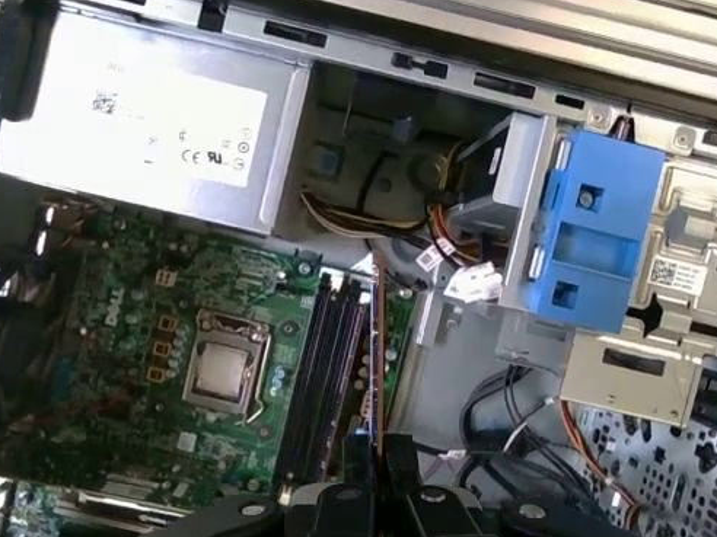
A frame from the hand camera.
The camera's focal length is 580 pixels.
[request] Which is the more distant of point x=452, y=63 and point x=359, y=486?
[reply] Point x=452, y=63.
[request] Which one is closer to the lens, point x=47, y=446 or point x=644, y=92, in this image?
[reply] Point x=644, y=92.
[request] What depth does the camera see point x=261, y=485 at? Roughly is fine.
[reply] 40 cm.
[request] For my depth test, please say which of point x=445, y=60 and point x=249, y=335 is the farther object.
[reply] Point x=249, y=335.
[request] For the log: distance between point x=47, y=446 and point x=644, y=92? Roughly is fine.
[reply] 40 cm.
